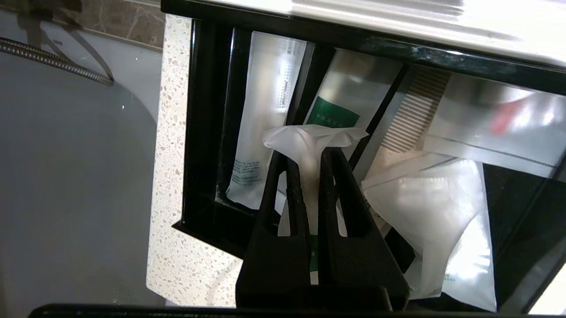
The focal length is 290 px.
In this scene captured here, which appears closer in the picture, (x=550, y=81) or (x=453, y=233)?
(x=550, y=81)

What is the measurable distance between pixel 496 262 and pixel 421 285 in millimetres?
46

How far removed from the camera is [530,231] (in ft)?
0.492

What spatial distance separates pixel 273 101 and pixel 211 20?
5.8 centimetres

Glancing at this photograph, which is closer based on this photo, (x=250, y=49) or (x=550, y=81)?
(x=550, y=81)

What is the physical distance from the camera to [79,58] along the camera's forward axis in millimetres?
570

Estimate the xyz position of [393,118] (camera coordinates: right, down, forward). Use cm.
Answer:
(6.2, -2.5, 16.2)

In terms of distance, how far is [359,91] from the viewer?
0.158m

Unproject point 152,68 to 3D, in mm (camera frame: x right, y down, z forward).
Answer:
(-236, -169, 515)

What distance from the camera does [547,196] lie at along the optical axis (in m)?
0.144

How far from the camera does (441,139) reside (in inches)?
6.03

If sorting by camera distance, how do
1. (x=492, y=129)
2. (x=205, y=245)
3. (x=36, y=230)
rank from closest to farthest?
(x=492, y=129)
(x=205, y=245)
(x=36, y=230)

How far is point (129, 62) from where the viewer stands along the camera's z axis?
530 mm

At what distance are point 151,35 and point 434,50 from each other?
54.4cm

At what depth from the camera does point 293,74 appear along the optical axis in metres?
0.172

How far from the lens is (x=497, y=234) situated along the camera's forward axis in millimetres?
160

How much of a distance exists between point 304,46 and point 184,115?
0.119 metres

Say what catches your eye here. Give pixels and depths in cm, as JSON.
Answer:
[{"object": "drawer", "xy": [208, 146], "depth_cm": 20.3}]
